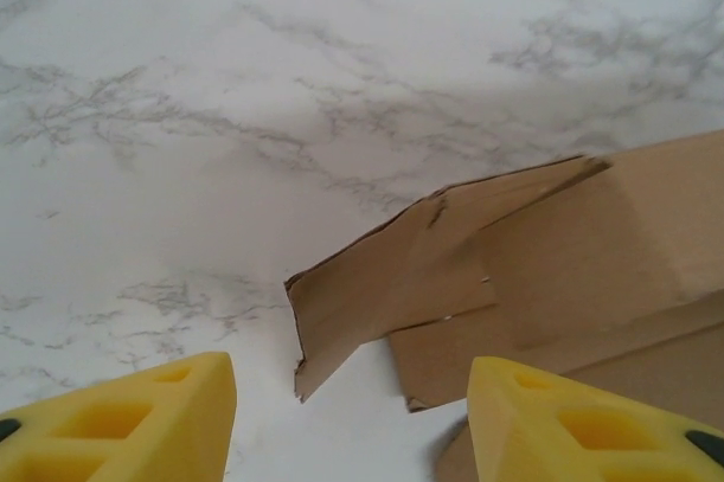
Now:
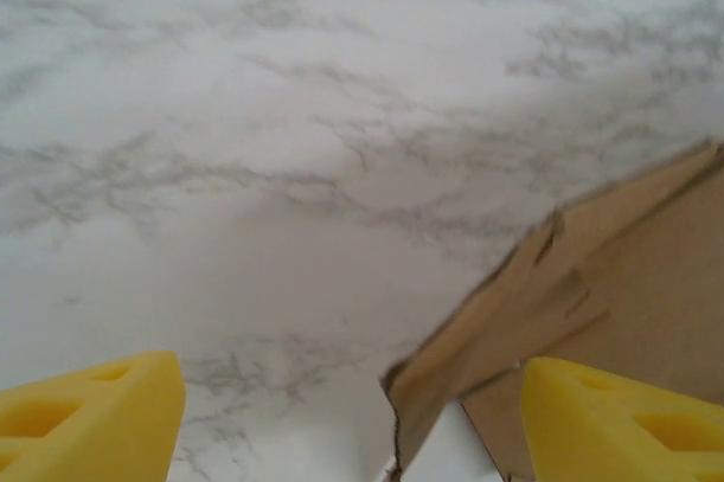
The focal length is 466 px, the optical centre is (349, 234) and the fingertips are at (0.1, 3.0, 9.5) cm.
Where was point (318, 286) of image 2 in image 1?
[268, 236]
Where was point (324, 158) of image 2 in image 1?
[297, 118]
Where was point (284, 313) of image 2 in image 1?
[235, 255]
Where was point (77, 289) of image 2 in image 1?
[57, 206]
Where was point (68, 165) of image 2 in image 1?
[61, 88]
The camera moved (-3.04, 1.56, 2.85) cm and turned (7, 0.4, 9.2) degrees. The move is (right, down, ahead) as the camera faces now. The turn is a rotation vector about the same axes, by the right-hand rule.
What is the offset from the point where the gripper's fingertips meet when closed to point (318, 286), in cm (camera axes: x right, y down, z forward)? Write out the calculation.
Match in image 1: (268, 236)
Lens distortion: small
Without the rotation = (268, 236) rotated by (-7, -0.4, -9.2) degrees = (270, 306)
Shift in x = 270 - 318 = -48 px
Pixels from centre = 270 - 349 = -79 px
Depth = (focal length · move right - pixels from centre · move ahead) / shift = (466 · (-3.04) - (-79) · 2.85) / (-48) = (-1416.64 - (-225.15)) / (-48) = -1191.49 / (-48) = 24.8 cm
Right of the camera = (x - centre x) · depth / focal length = (318 - 349) · 24.8 / 466 = -1.6 cm
Down from the camera = (y - centre y) · depth / focal length = (286 - 234) · 24.8 / 466 = 2.8 cm
From the fingertips = (right, down, depth) - fingertips = (-1.6, 2.8, 24.8) - (0.1, 3.0, 9.5) = (-1.7, -0.2, 15.3) cm
Between the fingers? no
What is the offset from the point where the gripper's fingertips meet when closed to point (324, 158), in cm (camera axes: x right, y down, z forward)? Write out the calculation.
Match in image 1: (297, 118)
Lens distortion: small
Without the rotation = (297, 118) rotated by (-7, -0.4, -9.2) degrees = (282, 186)
Shift in x = 282 - 324 = -42 px
Pixels from centre = 282 - 349 = -67 px
Depth = (focal length · move right - pixels from centre · move ahead) / shift = (466 · (-3.04) - (-67) · 2.85) / (-42) = (-1416.64 - (-190.95)) / (-42) = -1225.69 / (-42) = 29.2 cm
Right of the camera = (x - centre x) · depth / focal length = (324 - 349) · 29.2 / 466 = -1.6 cm
Down from the camera = (y - centre y) · depth / focal length = (158 - 234) · 29.2 / 466 = -4.8 cm
From the fingertips = (right, down, depth) - fingertips = (-1.6, -4.8, 29.2) - (0.1, 3.0, 9.5) = (-1.7, -7.8, 19.7) cm
Between the fingers? no
